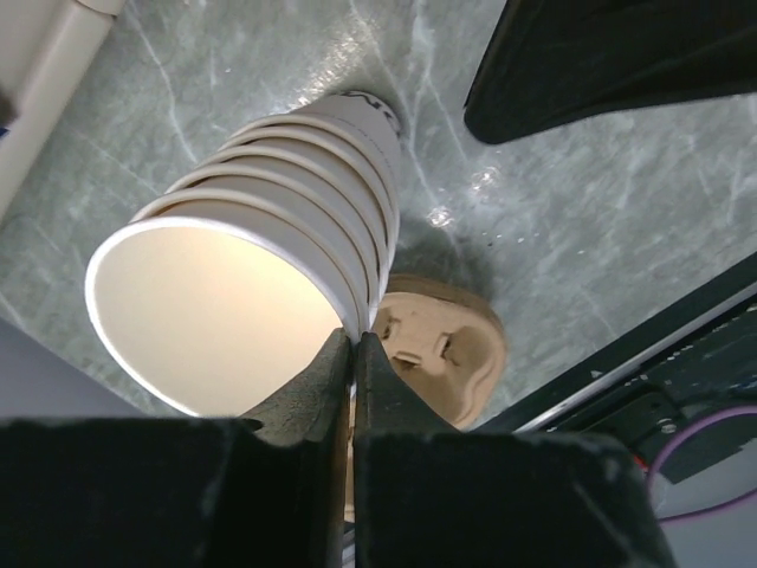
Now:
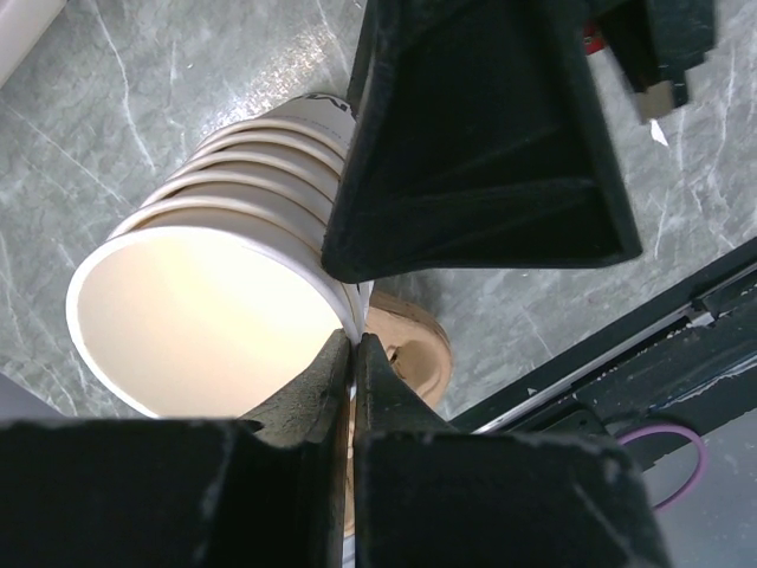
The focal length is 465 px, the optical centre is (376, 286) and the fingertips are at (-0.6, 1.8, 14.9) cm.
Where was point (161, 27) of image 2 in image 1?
[198, 36]
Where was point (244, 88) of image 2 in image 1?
[280, 86]
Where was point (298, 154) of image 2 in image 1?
[318, 150]
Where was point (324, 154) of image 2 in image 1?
[345, 151]
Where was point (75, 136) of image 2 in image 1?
[130, 150]
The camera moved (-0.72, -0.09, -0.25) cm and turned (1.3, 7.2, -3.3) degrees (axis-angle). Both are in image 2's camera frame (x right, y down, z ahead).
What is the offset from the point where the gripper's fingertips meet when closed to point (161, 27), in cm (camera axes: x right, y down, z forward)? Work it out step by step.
Same point in image 1: (198, 36)
Lens distortion: small
Corrected for the turn = (198, 36) rotated by (-1.3, -7.2, 3.3) degrees = (146, 24)
Disparity in x = 146 - 161 = -15 px
Pixels from centre = 146 - 376 = -230 px
Depth = (focal length × move right - pixels from centre × move ahead) / disparity = (465 × (-0.72) - (-230) × (-0.25)) / (-15) = (-334.8 - 57.5) / (-15) = -392.3 / (-15) = 26.2 cm
Right of the camera ≈ -12.3 cm
Down from the camera ≈ -14.9 cm
Offset = (right, down, depth) - fingertips = (-12.3, -14.9, 26.2) - (-0.6, 1.8, 14.9) = (-11.7, -16.7, 11.3) cm
Would closing now pinch that exact spot? no
